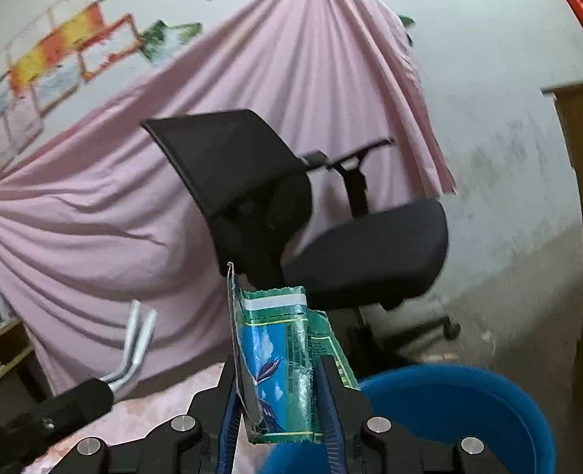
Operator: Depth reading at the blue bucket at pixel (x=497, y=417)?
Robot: 221 millimeters.
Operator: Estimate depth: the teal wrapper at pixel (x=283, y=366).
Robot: 94 millimeters.
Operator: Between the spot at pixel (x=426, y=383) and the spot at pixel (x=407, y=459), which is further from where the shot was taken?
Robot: The spot at pixel (x=426, y=383).
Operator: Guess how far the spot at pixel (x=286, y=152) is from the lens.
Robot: 952 millimeters.
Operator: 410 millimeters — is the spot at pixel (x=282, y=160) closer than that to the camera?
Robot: No.
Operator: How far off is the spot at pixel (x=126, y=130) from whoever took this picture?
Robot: 955 millimeters.
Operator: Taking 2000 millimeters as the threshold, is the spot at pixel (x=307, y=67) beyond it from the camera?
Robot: No.
